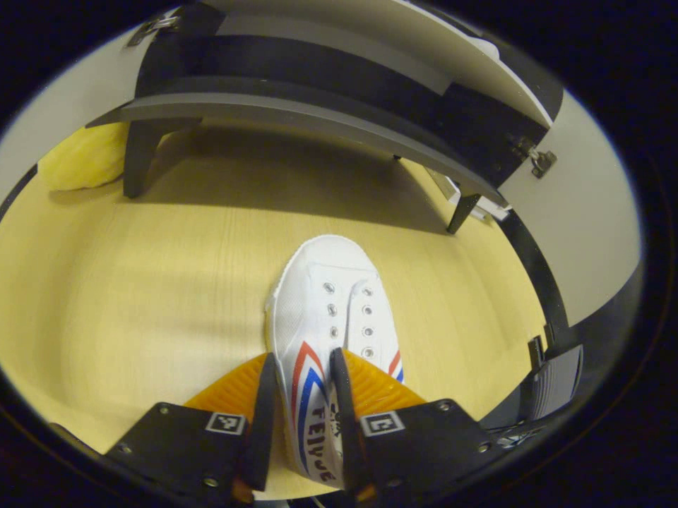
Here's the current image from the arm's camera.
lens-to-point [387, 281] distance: 0.22 m.
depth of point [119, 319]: 0.09 m.
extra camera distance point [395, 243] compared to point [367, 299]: 0.10 m.
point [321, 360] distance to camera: 0.12 m.
